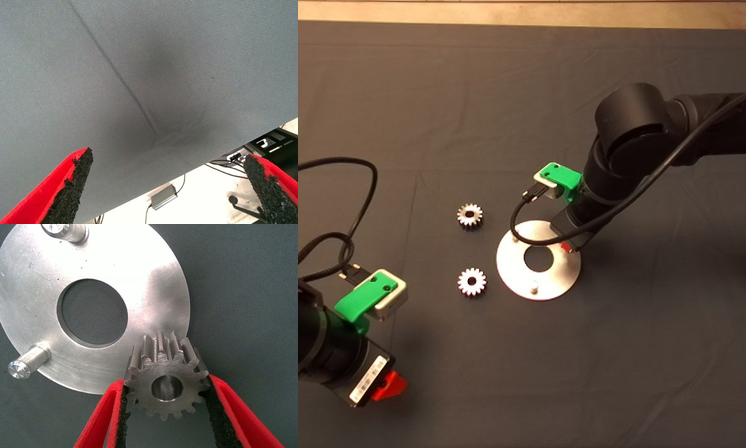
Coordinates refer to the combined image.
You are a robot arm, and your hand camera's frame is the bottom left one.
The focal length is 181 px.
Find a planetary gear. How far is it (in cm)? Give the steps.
Position in the image: (167, 382)
Endpoints: (160, 330), (171, 413)
Size in the image = √((171 − 160)² + (413 − 330)²) = 84 px
Actual size ≈ 4.3 cm
Depth = focal length × actual size ÷ size in the image = 181 × 4.3 ÷ 84 = 9.3 cm
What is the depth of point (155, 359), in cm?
8.2
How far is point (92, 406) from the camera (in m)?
0.17
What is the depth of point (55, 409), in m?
0.17
